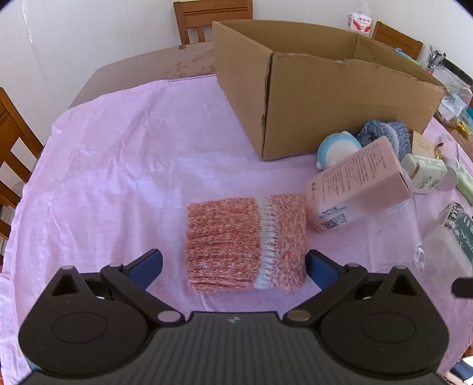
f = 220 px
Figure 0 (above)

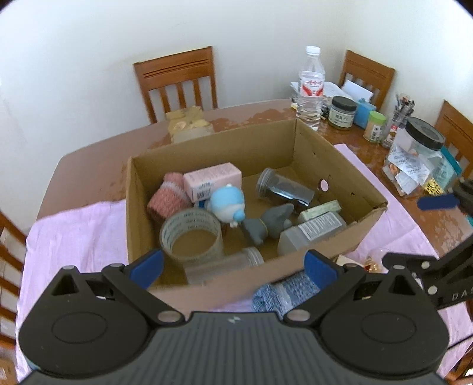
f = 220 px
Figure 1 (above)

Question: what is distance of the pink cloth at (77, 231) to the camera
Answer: approx. 13.2 inches

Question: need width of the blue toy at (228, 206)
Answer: approx. 1.9 inches

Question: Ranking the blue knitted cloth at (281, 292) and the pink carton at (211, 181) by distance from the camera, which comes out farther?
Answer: the pink carton

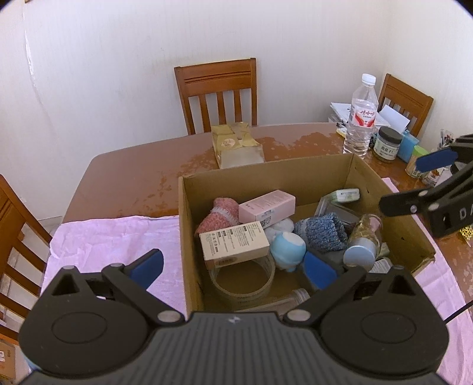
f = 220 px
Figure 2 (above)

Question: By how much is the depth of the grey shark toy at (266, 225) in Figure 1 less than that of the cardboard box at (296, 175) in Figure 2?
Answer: 1.8 inches

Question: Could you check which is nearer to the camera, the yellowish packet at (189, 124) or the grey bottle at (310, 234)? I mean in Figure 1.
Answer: the grey bottle

